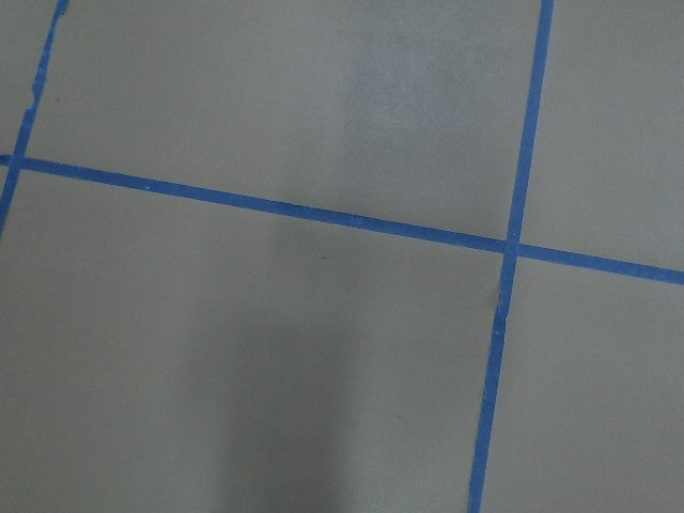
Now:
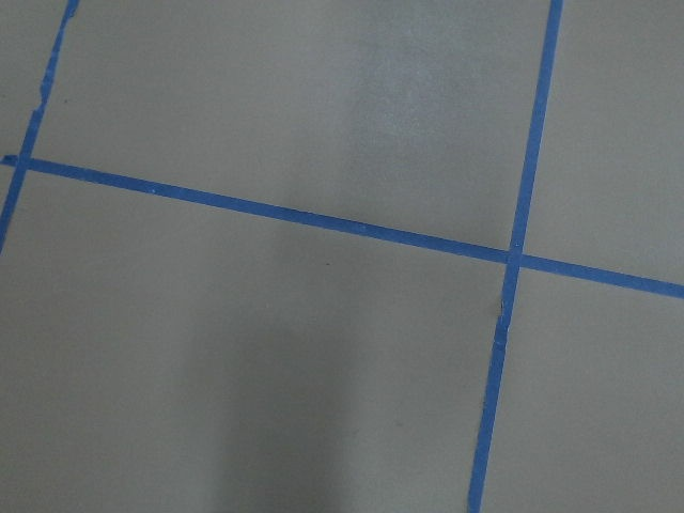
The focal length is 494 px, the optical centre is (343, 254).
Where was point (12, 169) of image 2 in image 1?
[6, 169]
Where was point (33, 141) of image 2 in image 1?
[26, 140]
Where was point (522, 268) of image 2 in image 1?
[519, 258]
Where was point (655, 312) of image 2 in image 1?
[654, 299]
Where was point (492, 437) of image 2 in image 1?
[492, 427]
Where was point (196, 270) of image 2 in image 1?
[192, 267]
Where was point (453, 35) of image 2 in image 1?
[446, 25]
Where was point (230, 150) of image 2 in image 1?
[224, 145]
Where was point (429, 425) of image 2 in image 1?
[429, 417]
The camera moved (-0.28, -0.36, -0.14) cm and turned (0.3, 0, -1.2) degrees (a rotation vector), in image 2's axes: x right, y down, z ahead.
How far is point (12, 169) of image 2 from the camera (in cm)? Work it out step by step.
Same point in image 1: (6, 169)
Lens distortion: small
With the camera's turn undone = (6, 169) rotated by (-0.3, 0, 1.2) degrees = (8, 165)
Shift in x = 8 - 12 = -4 px, too small to triangulate
Depth ~ 40.0 cm
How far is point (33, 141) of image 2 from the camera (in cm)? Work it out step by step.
Same point in image 1: (26, 140)
Lens distortion: small
With the camera's turn undone = (26, 140) rotated by (-0.3, 0, 1.2) degrees = (29, 136)
Shift in y = 136 - 141 = -5 px, too small to triangulate
Depth ~ 40.3 cm
